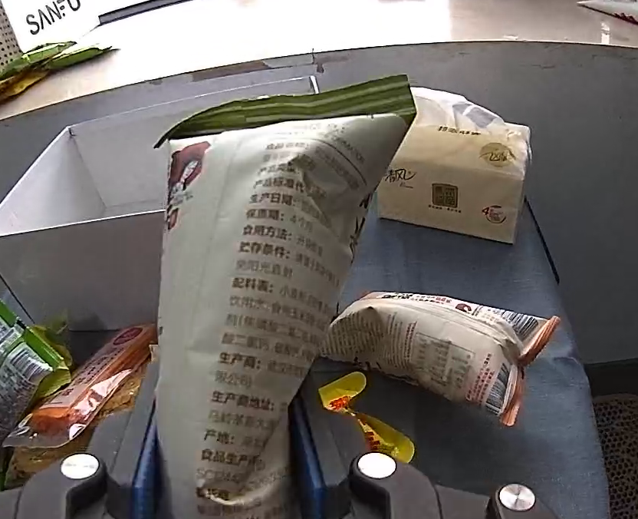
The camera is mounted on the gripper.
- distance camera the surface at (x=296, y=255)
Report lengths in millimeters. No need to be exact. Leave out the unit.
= 92
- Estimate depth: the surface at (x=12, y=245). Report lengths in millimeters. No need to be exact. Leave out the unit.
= 330
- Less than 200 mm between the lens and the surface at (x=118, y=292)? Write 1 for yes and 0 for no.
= 0
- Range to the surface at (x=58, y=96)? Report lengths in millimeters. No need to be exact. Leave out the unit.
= 547
